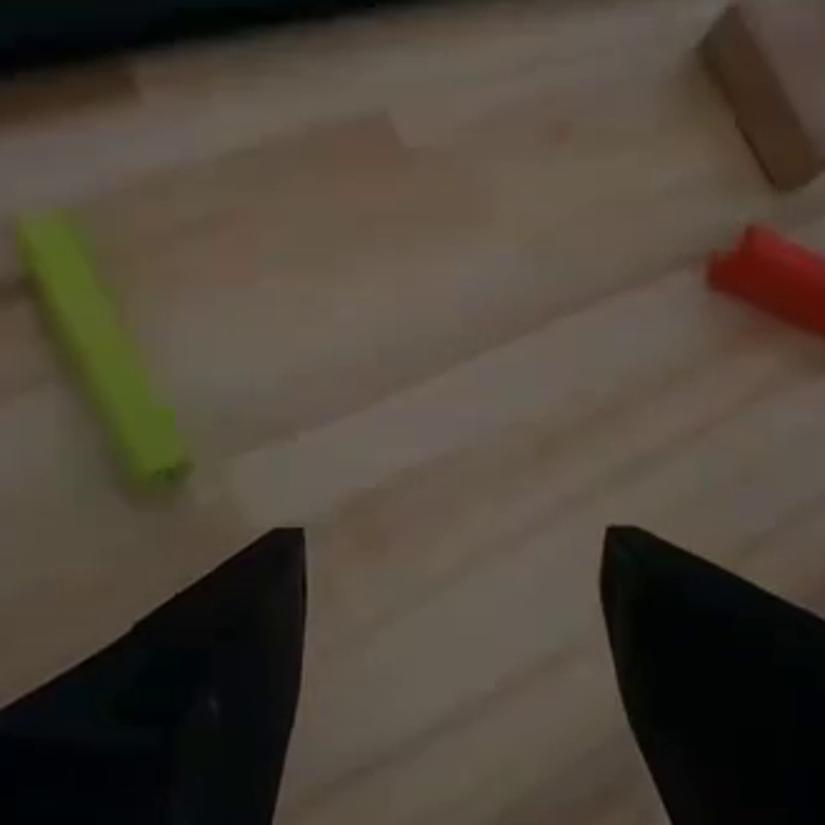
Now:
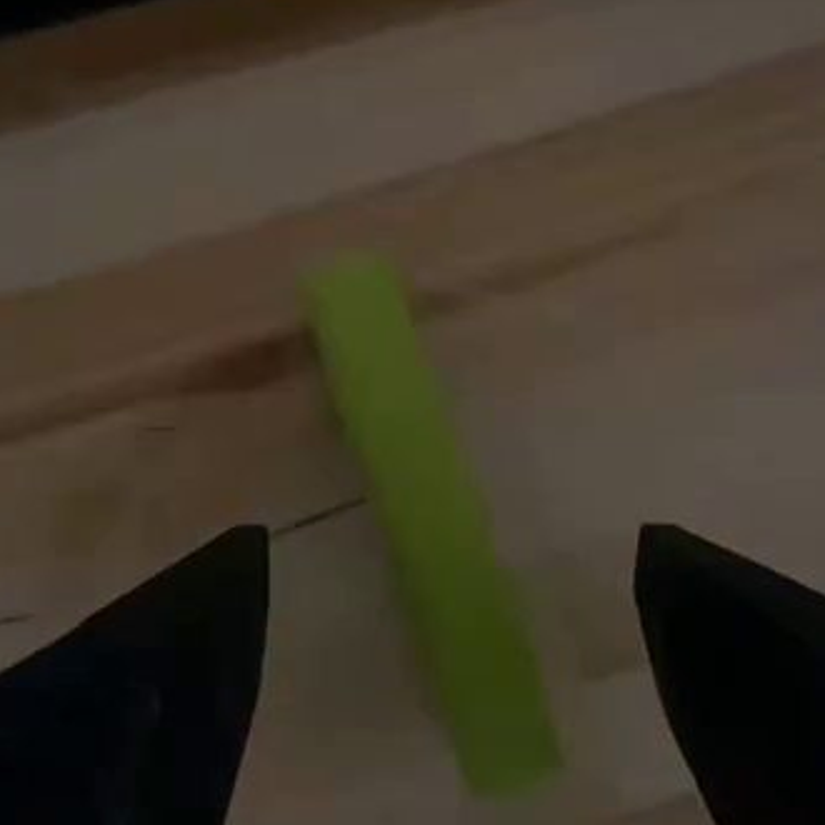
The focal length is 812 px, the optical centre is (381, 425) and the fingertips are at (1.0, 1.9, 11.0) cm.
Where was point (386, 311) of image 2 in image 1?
[73, 256]
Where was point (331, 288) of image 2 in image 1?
[35, 243]
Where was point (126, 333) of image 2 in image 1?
out of view
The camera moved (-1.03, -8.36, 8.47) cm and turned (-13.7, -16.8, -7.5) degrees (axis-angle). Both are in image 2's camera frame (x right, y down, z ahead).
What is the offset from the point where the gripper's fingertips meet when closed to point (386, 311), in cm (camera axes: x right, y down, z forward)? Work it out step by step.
Match in image 1: (73, 256)
Lens distortion: small
With the camera's turn undone = (73, 256) rotated by (13.7, 16.8, 7.5) degrees = (348, 31)
Disparity in y = 31 − 311 = -280 px
Pixels from centre = 31 − 425 = -394 px
Depth = (focal length × move down − pixels from centre × move ahead) ÷ disparity = (812 × (-8.36) − (-394) × 8.47) ÷ (-280) = (-6788.32 − (-3337.18)) ÷ (-280) = -3451.14 ÷ (-280) = 12.3 cm
Right of the camera = (x − centre x) × depth ÷ focal length = (386 − 381) × 12.3 ÷ 812 = 0.1 cm
Down from the camera = (y − centre y) × depth ÷ focal length = (311 − 425) × 12.3 ÷ 812 = -1.7 cm
Offset = (right, down, depth) − fingertips = (0.1, -1.7, 12.3) − (1.0, 1.9, 11.0) = (-0.9, -3.6, 1.3) cm
Would the fingertips close on that exact spot? no
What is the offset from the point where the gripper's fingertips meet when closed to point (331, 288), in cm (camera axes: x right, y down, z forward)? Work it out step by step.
Match in image 1: (35, 243)
Lens distortion: small
With the camera's turn undone = (35, 243) rotated by (13.7, 16.8, 7.5) degrees = (313, 15)
Disparity in y = 15 − 288 = -273 px
Pixels from centre = 15 − 425 = -410 px
Depth = (focal length × move down − pixels from centre × move ahead) ÷ disparity = (812 × (-8.36) − (-410) × 8.47) ÷ (-273) = (-6788.32 − (-3472.7)) ÷ (-273) = -3315.62 ÷ (-273) = 12.1 cm
Right of the camera = (x − centre x) × depth ÷ focal length = (331 − 381) × 12.1 ÷ 812 = -0.7 cm
Down from the camera = (y − centre y) × depth ÷ focal length = (288 − 425) × 12.1 ÷ 812 = -2.0 cm
Offset = (right, down, depth) − fingertips = (-0.7, -2.0, 12.1) − (1.0, 1.9, 11.0) = (-1.7, -3.9, 1.1) cm
Would the fingertips close on that exact spot? no
